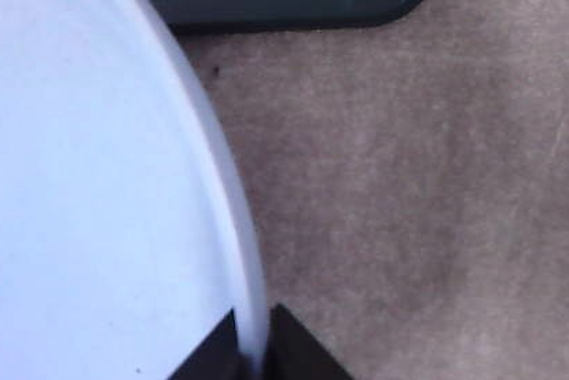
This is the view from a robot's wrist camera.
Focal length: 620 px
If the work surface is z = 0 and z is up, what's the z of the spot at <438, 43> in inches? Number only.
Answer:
0.0
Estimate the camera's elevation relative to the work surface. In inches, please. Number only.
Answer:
8.3
